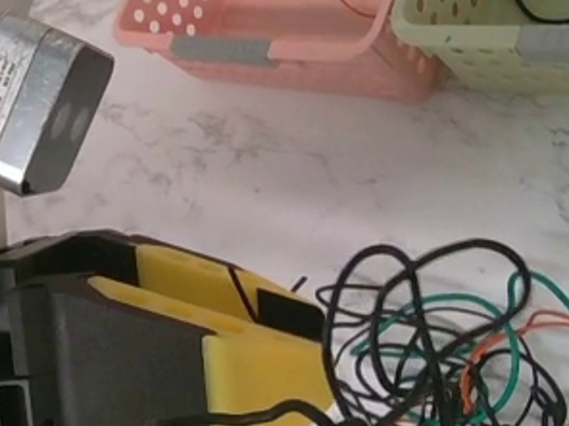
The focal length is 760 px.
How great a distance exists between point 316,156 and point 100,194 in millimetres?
195

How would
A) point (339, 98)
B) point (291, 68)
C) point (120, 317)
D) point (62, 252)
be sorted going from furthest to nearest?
point (339, 98)
point (291, 68)
point (62, 252)
point (120, 317)

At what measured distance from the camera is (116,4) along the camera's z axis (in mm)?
664

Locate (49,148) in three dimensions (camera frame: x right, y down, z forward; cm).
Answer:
(-6.0, -1.7, 18.9)

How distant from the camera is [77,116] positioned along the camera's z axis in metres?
0.198

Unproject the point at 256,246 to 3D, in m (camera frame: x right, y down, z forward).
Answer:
(-0.019, 0.021, 0.487)

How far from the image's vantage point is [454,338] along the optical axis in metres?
0.398

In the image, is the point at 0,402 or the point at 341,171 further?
the point at 341,171

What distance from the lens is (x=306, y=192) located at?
479 mm

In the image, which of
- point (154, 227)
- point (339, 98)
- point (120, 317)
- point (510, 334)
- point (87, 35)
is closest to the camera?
point (120, 317)

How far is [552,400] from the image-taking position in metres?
0.363

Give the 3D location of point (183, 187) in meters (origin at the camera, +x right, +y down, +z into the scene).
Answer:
(-0.073, -0.019, 0.539)

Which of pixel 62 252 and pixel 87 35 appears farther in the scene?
pixel 87 35

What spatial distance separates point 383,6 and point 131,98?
27.8 centimetres

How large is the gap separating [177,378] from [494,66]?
0.932ft

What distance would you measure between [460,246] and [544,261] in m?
0.043

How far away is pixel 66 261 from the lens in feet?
0.704

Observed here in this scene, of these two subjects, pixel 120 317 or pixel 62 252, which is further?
pixel 62 252

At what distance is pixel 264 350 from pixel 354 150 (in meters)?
0.313

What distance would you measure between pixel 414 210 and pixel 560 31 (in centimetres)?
13.5

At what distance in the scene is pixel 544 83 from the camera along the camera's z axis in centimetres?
40.2

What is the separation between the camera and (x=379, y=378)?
1.315ft

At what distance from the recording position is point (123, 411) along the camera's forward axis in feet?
0.535
